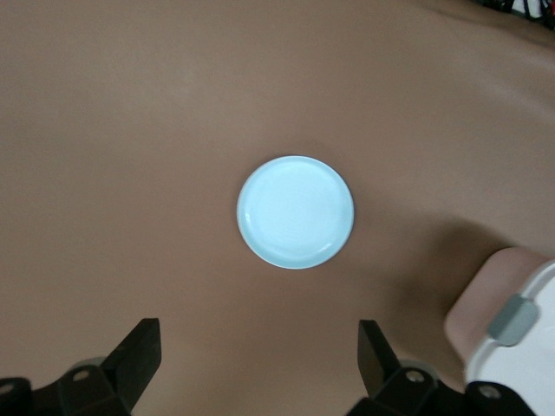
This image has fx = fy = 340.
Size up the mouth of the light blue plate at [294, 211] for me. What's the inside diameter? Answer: around 17.3 centimetres
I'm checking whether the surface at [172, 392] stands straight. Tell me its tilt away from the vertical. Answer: around 90 deg
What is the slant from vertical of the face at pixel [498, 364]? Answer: around 89 deg
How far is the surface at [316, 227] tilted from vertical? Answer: around 87 deg
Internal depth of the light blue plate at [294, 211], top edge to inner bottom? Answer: around 1.1 centimetres
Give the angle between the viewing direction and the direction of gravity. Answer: around 9 deg
